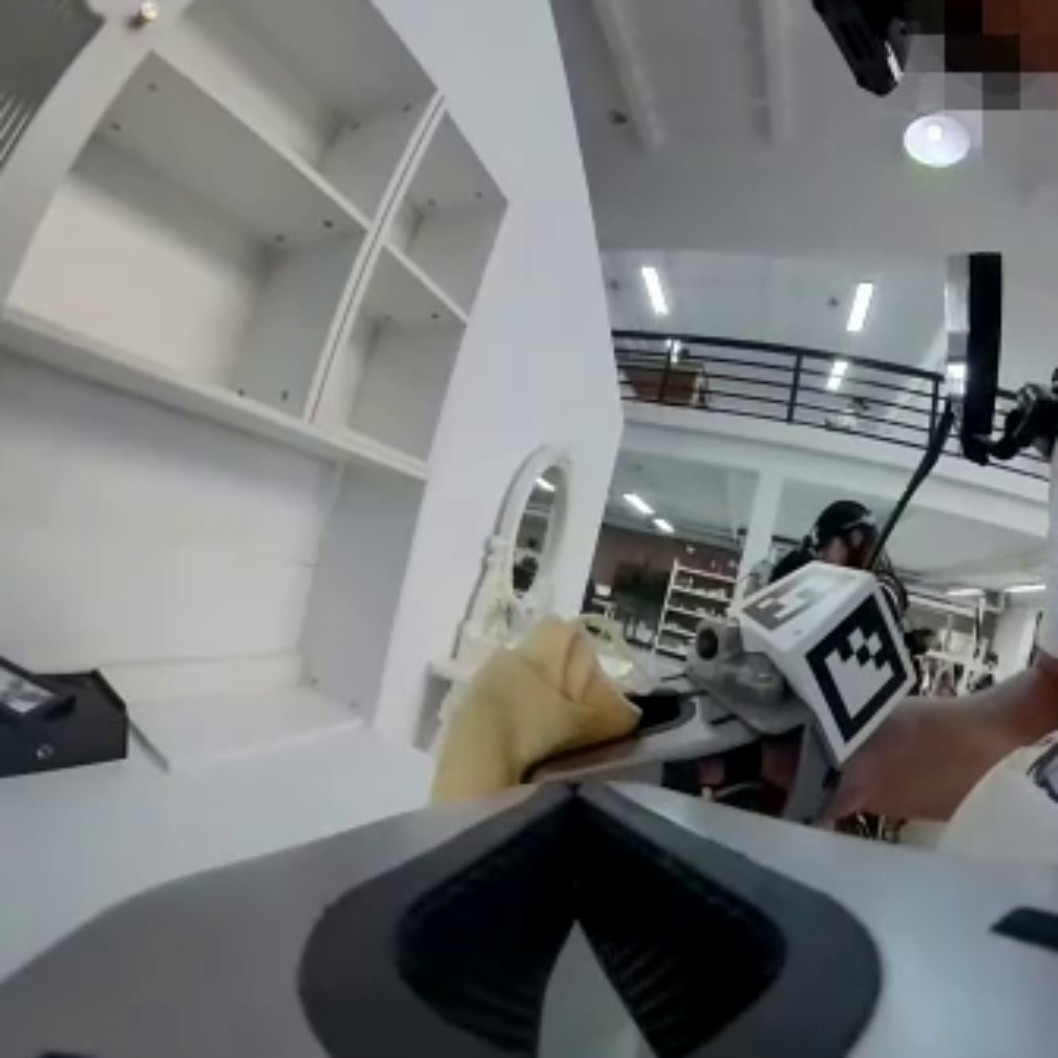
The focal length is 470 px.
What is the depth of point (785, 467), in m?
4.151
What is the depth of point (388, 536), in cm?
88.9
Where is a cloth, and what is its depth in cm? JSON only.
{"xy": [536, 700], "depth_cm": 19.5}
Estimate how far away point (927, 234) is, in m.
3.529
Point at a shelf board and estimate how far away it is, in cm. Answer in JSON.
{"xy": [152, 379], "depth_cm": 41.6}
